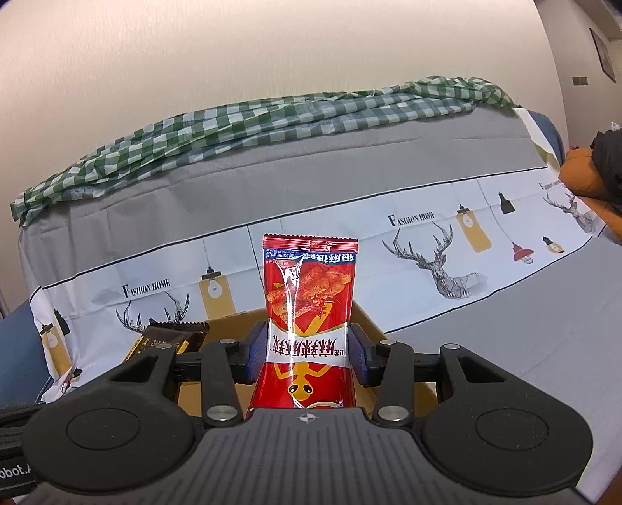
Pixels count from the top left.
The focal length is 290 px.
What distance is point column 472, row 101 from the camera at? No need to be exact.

It's 721 mm away.

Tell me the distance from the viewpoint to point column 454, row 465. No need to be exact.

It's about 39 mm away.

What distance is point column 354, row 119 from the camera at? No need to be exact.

Close to 639 mm.

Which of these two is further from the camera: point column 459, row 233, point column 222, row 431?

Point column 459, row 233, I'd say.

